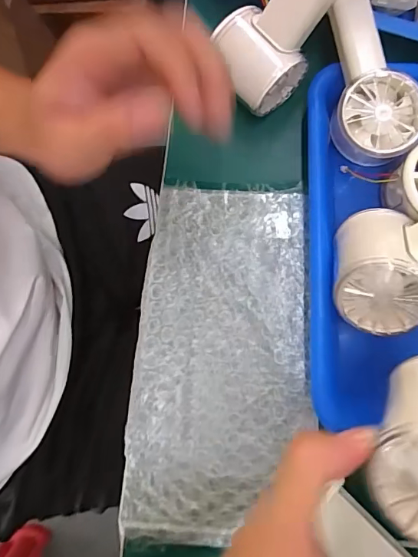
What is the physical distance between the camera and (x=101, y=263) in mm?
498

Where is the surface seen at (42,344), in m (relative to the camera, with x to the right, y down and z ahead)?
(-0.145, 0.051, 0.430)

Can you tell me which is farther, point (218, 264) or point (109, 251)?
point (109, 251)

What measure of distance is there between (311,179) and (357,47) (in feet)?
0.328

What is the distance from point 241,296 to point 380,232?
105mm

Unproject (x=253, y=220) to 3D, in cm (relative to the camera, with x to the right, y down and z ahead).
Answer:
(3.4, -4.5, 31.7)

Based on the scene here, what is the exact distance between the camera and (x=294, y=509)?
0.204 meters

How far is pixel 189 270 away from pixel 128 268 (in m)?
0.198

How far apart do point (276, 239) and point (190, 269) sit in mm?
65

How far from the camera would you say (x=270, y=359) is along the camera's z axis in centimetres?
31.3

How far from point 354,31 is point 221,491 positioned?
31.4 cm

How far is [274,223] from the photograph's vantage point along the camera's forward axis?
0.315 metres

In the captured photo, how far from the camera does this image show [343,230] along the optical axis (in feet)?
0.916

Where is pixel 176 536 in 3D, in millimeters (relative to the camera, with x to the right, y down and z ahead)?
(-16, 153, 317)

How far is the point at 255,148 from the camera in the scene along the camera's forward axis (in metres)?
0.336

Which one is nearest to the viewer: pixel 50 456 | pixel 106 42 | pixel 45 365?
pixel 106 42

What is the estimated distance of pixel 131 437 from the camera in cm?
31.4

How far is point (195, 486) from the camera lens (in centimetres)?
31.8

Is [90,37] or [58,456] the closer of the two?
[90,37]

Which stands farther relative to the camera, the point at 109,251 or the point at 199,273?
the point at 109,251

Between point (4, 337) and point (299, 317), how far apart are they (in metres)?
0.218

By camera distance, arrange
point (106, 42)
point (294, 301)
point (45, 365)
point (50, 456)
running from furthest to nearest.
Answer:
1. point (50, 456)
2. point (45, 365)
3. point (294, 301)
4. point (106, 42)

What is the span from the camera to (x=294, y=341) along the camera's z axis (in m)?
0.310
